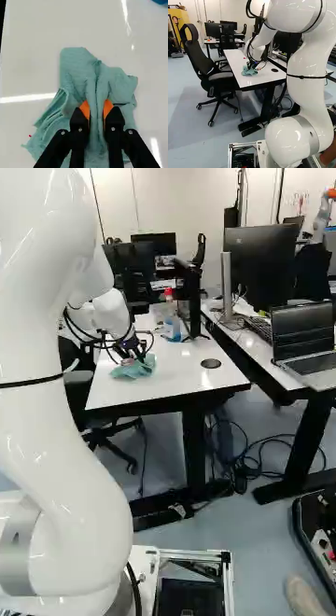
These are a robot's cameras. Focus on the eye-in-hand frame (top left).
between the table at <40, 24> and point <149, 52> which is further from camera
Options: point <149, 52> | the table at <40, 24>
the table at <40, 24>

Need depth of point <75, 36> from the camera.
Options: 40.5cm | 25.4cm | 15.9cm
25.4cm

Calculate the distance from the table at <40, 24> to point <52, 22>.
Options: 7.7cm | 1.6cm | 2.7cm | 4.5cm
2.7cm

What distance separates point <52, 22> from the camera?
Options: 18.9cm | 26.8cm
26.8cm

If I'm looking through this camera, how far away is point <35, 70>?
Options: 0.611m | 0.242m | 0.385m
0.242m

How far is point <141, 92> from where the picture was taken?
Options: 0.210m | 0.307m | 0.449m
0.210m

